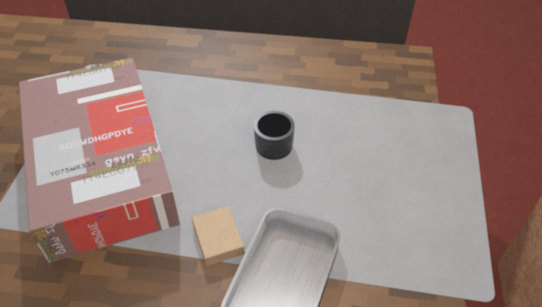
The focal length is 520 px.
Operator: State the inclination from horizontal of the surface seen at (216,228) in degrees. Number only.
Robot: 0
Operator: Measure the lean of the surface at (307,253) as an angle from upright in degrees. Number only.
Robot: 90
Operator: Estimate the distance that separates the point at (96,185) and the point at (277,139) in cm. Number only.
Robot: 20.9
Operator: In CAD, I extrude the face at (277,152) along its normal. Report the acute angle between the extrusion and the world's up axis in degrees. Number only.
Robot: 87
